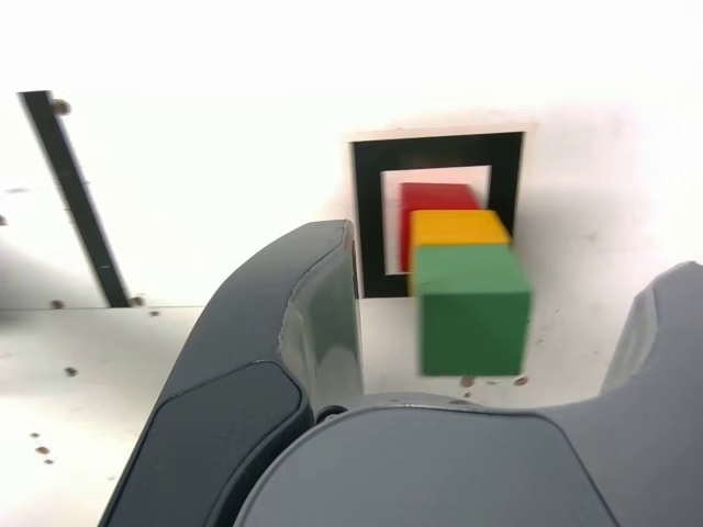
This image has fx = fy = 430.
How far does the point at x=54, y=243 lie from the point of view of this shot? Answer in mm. 294 millimetres
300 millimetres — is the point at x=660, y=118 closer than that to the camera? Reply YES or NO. YES
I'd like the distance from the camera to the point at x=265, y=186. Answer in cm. 26.4 centimetres
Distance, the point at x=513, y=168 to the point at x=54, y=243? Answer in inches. 12.1 inches
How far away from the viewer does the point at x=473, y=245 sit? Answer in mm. 185 millimetres
